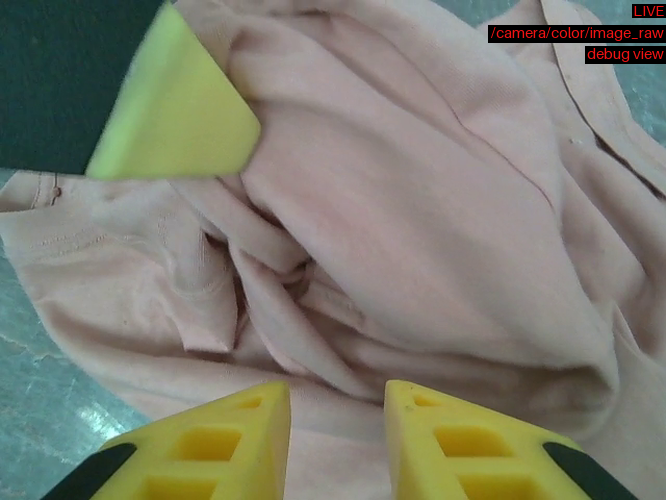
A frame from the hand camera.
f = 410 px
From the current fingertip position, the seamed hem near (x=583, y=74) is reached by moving 14.3 centimeters to the right, 6.0 centimeters up and 18.6 centimeters forward.
